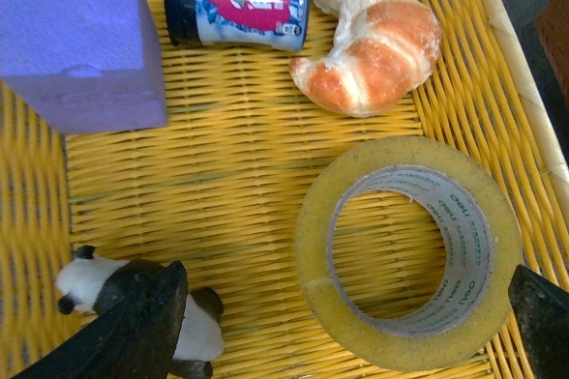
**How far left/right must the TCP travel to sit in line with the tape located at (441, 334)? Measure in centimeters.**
5.0 to the right

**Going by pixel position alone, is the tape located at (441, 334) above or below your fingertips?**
below

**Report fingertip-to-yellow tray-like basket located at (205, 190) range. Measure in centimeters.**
14.5

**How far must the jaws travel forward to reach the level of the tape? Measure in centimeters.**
4.3

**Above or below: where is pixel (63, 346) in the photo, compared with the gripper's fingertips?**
below

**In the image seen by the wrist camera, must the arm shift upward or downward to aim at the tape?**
down

